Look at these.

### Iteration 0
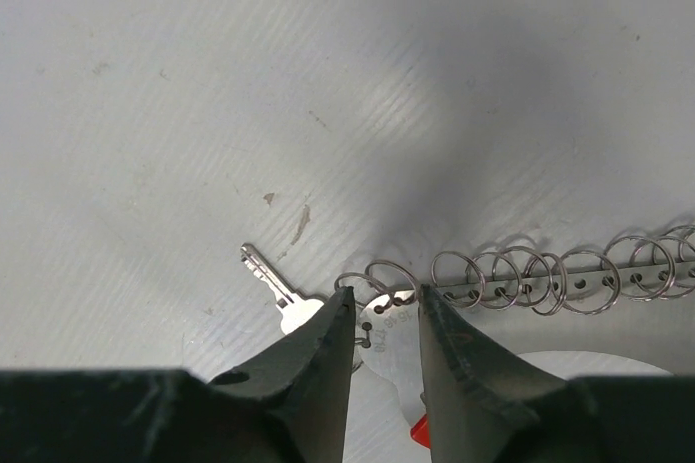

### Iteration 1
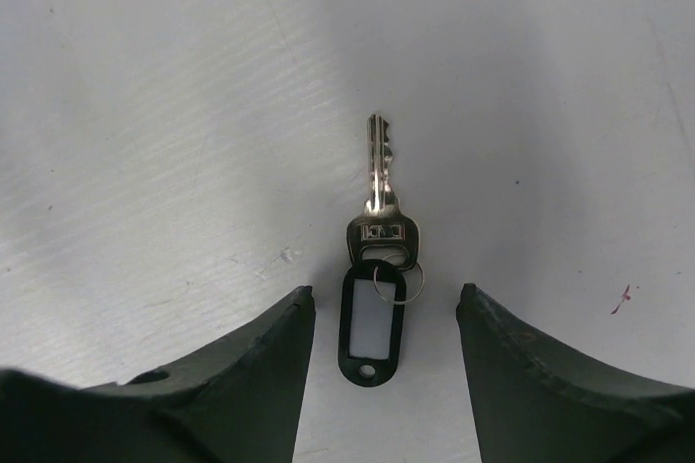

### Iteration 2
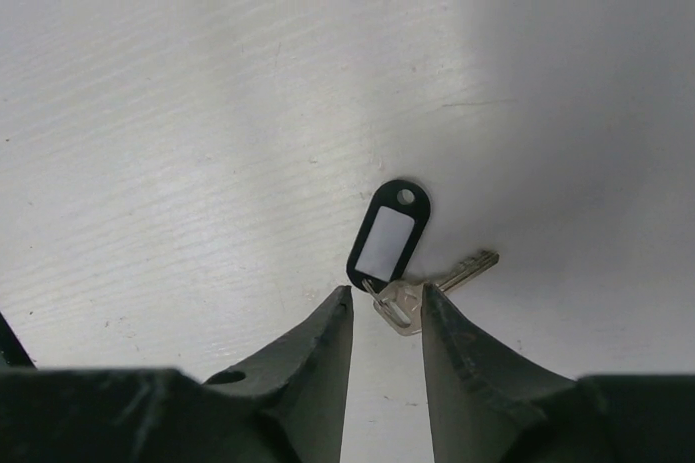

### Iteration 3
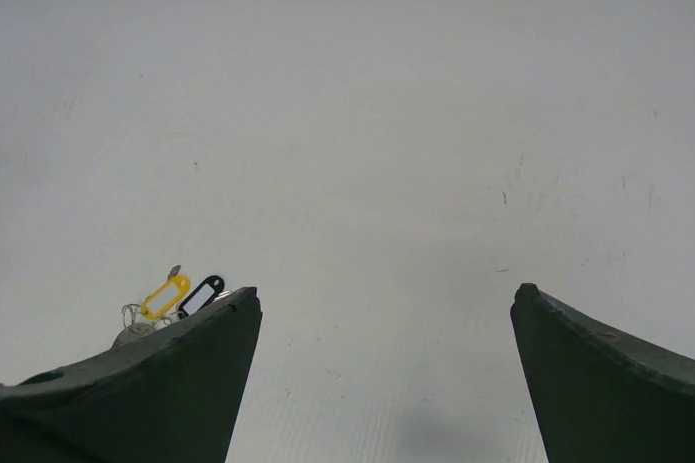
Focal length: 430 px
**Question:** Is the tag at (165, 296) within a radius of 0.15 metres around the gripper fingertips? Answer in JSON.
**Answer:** {"answer": false}

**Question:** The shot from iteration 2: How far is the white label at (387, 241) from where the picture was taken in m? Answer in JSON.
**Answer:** {"answer_m": 0.167}

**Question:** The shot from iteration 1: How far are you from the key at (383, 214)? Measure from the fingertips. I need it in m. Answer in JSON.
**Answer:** {"answer_m": 0.028}

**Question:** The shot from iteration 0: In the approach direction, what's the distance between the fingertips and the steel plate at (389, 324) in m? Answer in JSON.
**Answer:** {"answer_m": 0.009}

